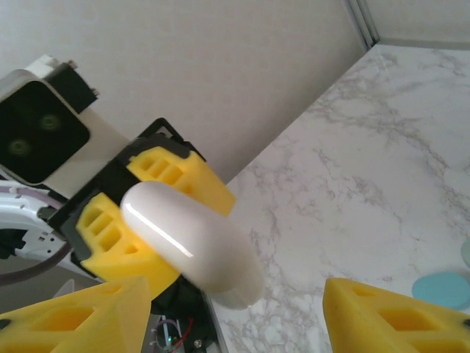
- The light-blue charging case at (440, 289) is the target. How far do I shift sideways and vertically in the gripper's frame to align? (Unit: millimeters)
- It's 241 millimetres to the right and 192 millimetres down.
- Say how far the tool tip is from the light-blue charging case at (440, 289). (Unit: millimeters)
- My estimate: 357 millimetres.
